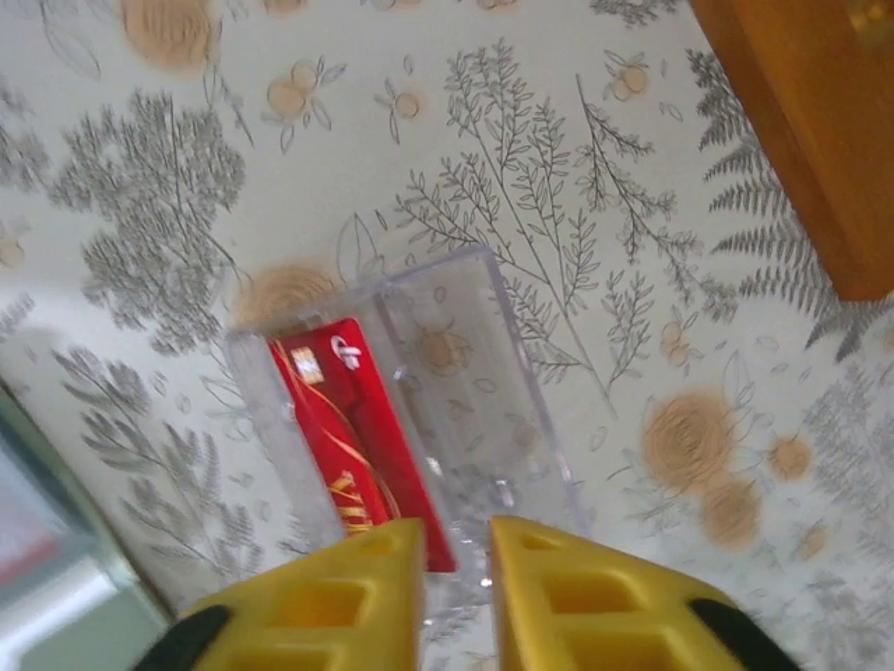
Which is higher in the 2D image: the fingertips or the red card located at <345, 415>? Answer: the red card located at <345, 415>
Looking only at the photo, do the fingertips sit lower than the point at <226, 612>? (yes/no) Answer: no
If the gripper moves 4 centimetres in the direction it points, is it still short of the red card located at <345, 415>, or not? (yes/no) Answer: yes
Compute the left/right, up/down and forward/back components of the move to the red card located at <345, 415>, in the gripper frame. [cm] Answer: 3.3 left; 2.2 down; 7.3 forward
